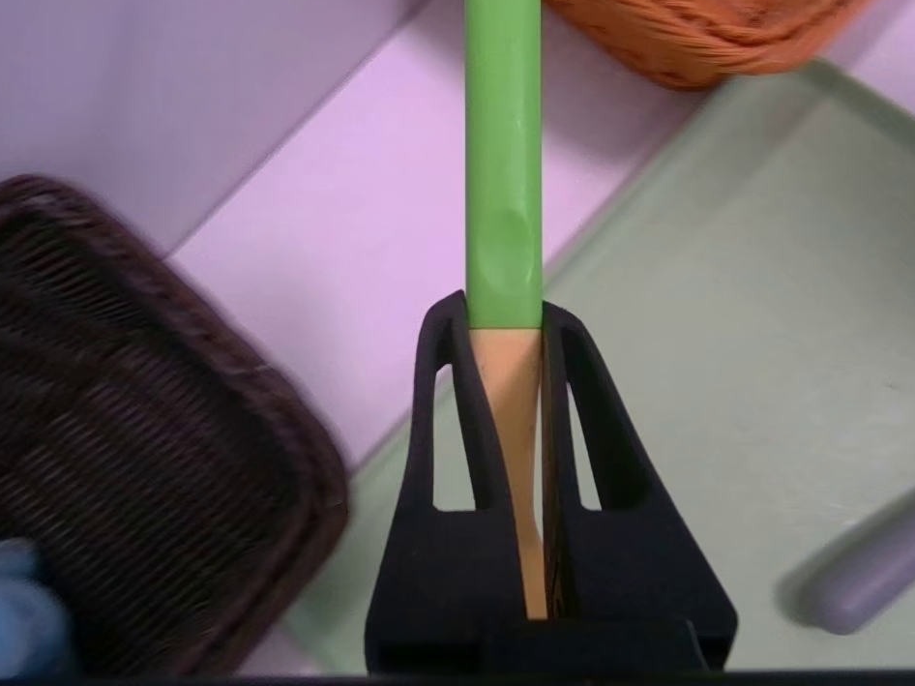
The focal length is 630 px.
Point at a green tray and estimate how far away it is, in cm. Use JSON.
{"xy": [817, 266], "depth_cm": 30.0}
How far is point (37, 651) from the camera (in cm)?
24.1
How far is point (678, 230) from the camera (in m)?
0.314
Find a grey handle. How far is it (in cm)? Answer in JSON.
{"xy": [851, 590], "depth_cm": 24.9}
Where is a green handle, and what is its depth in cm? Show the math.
Pixel: (512, 145)
Edge pixels: (466, 158), (540, 158)
Apparent size = 540 − 466 = 74 px
Physical size ≈ 1.2 cm
Distance from the camera = focal length × physical size / apparent size = 630 × 1.2 / 74 = 10.2 cm
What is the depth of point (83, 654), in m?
0.291
